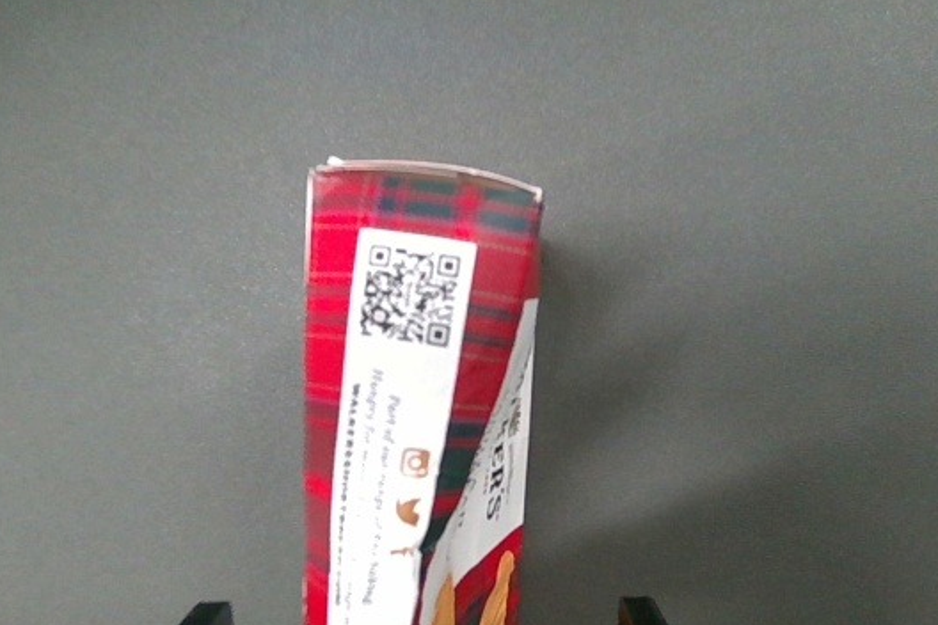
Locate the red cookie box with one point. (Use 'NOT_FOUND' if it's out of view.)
414,446
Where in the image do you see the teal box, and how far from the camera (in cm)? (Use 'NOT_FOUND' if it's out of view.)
NOT_FOUND
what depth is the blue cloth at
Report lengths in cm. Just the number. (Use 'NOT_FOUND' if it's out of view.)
NOT_FOUND
